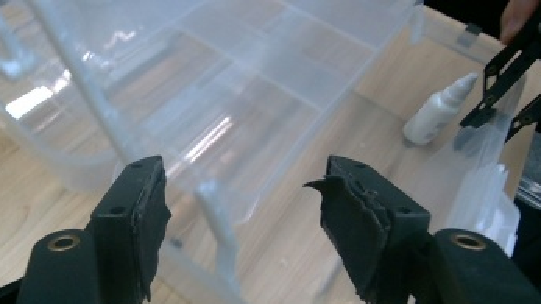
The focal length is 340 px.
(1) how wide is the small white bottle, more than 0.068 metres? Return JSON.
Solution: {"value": false}
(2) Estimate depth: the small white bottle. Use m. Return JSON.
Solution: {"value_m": 0.329}
